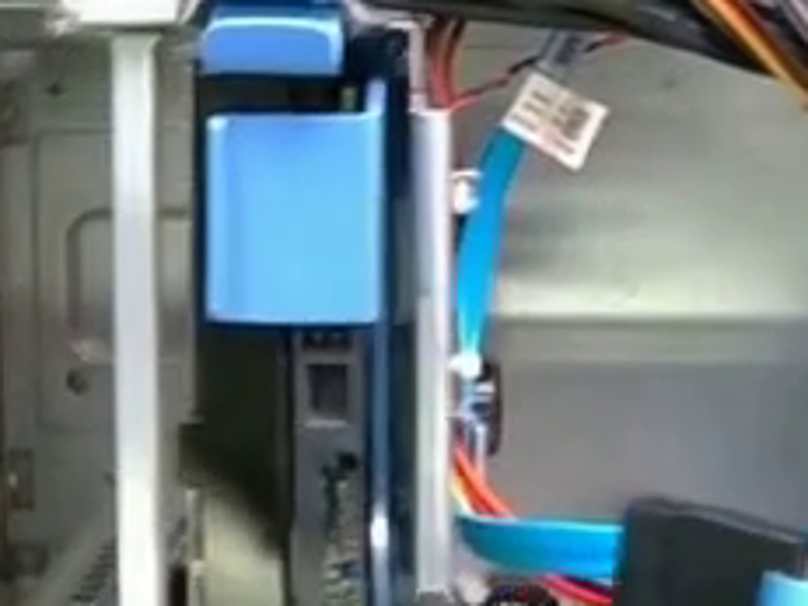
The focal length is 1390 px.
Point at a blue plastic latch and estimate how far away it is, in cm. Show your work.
Location: (295, 176)
Endpoints: (295, 113), (295, 324)
Size in pixels = 324 - 113 = 211 px
Physical size ≈ 2.6 cm
Depth = focal length * physical size / size in pixels = 1390 * 2.6 / 211 = 17.1 cm
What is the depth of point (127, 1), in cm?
17.1
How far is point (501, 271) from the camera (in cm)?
33.0
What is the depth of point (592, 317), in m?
0.329
